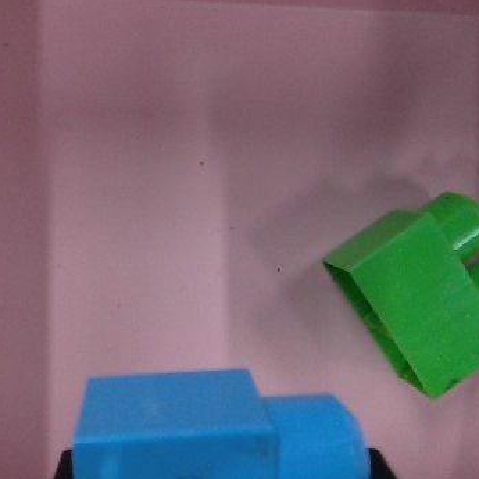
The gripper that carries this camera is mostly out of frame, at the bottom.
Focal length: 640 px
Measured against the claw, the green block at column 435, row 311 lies right.
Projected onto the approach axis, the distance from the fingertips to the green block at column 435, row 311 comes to 8.6 centimetres.
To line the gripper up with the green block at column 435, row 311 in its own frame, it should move 8.3 centimetres to the right and 2.3 centimetres up.
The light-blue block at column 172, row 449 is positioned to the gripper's left.
